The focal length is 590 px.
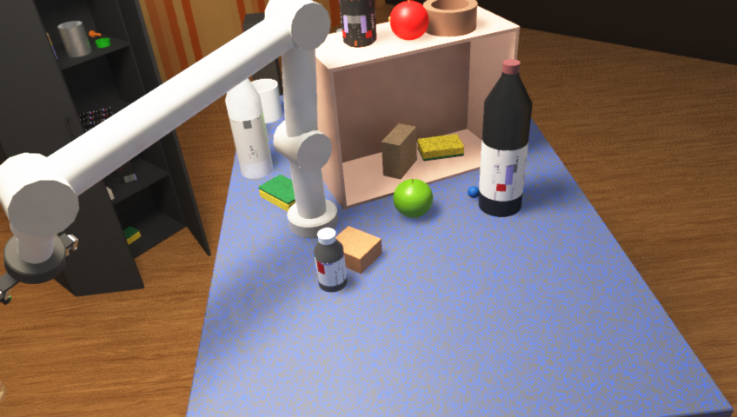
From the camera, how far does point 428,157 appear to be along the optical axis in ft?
4.493

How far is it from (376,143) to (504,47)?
36.3cm

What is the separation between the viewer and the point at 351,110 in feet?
4.352

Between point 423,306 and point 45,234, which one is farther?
point 423,306

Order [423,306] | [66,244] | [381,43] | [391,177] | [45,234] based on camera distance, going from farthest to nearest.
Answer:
1. [391,177]
2. [381,43]
3. [423,306]
4. [66,244]
5. [45,234]

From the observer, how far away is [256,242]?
1.176 meters

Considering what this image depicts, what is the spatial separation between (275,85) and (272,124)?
0.341ft

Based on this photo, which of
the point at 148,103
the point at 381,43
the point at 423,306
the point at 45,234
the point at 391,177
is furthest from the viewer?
the point at 391,177

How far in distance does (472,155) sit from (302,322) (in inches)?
24.29

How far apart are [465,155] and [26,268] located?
0.927 metres

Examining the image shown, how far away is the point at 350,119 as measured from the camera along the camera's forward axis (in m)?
1.338

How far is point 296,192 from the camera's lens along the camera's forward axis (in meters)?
1.144

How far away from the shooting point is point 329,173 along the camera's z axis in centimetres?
127.2

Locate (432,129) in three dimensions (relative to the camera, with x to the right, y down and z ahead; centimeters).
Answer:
(15.7, -19.3, 144.6)

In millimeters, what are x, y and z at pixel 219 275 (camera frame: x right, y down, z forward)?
(-279, 126, 1102)

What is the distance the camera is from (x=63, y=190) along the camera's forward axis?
2.326 feet

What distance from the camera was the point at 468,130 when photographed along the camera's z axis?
1480 millimetres

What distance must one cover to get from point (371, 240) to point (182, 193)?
5.521 ft

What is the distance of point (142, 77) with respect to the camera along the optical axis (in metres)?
2.363

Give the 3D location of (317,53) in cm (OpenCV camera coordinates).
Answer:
(-9.8, -29.8, 113.2)

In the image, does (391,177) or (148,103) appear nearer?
(148,103)

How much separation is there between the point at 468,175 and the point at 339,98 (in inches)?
13.19

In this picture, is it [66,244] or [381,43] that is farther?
[381,43]
